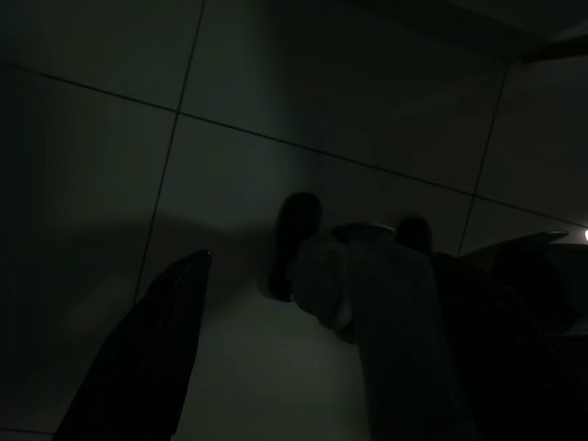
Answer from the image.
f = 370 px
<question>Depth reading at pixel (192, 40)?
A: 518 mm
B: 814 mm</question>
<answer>A</answer>
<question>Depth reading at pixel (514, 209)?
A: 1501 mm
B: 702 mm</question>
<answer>B</answer>
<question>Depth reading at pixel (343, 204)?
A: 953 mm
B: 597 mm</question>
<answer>B</answer>
